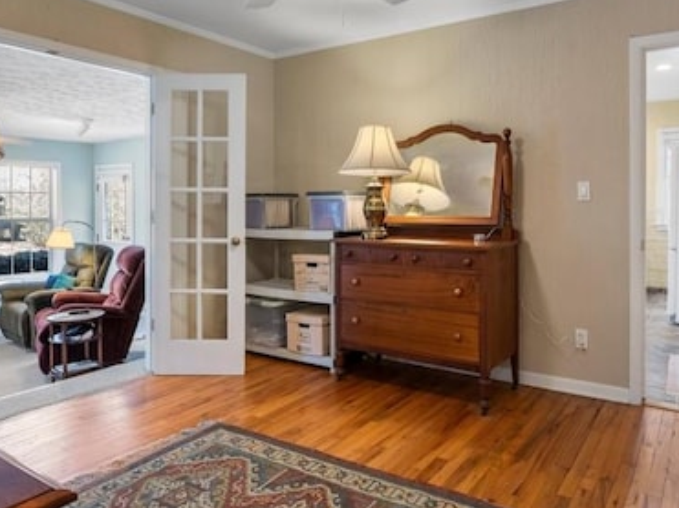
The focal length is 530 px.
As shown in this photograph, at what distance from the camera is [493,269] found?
2.98 meters

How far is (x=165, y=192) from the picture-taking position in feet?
11.7

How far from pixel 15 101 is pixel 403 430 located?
4992mm

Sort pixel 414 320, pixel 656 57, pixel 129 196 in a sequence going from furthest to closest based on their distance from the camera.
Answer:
pixel 129 196 > pixel 656 57 > pixel 414 320

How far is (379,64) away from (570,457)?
2814 mm

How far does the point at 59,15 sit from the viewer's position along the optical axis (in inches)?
117

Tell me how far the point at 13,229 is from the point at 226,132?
5.50 m

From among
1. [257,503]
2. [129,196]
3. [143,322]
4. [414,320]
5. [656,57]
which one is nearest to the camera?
[257,503]

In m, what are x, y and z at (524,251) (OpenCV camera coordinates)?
(1.17, -0.03, 3.36)

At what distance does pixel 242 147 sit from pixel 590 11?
2306 millimetres

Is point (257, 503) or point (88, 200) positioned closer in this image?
point (257, 503)

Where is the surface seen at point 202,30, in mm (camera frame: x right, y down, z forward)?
(-1002, -1645, 3765)

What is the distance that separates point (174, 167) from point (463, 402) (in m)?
2.39

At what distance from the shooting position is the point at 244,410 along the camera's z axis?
3.01 m

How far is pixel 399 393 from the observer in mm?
3269

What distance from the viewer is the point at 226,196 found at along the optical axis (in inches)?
143

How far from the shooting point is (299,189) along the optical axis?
173 inches

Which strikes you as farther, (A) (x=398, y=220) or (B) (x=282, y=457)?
(A) (x=398, y=220)

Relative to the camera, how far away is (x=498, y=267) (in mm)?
3071

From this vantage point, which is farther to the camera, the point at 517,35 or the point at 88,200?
the point at 88,200

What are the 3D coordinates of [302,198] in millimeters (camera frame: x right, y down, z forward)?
(-302, -474, 4373)

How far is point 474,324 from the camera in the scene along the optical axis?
9.66 feet

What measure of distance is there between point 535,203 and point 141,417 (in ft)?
8.51
